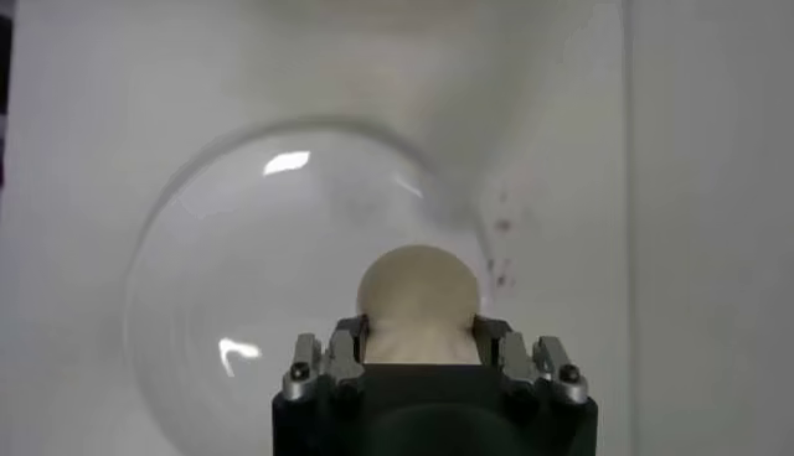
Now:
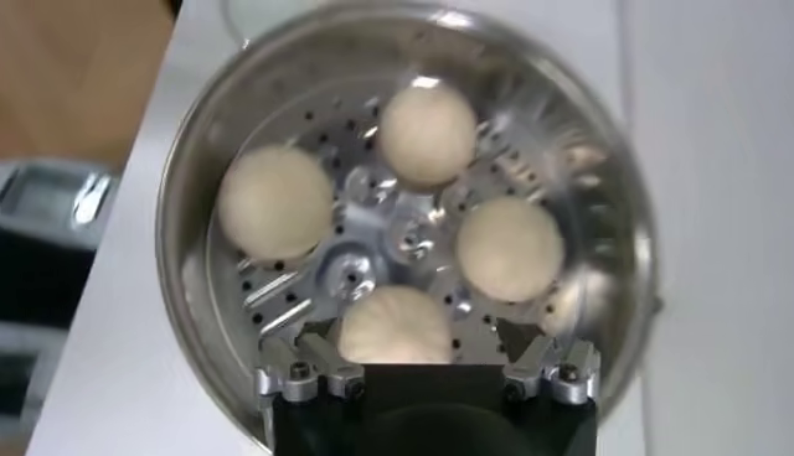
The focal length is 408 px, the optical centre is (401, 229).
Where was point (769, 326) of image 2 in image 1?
out of view
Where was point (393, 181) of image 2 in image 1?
out of view
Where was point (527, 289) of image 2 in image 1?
out of view
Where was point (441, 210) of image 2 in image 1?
out of view
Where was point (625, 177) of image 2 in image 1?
out of view
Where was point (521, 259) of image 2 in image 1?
out of view
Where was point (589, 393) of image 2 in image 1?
on the gripper
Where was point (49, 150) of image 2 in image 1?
out of view
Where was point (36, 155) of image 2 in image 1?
out of view
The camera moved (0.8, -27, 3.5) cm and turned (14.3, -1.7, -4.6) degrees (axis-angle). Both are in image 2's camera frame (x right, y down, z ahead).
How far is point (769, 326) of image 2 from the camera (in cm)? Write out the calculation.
In image 1: out of view, so can't triangulate
Depth ≈ 49.3 cm
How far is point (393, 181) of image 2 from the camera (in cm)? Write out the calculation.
In image 1: out of view, so can't triangulate
Depth ≈ 30.6 cm
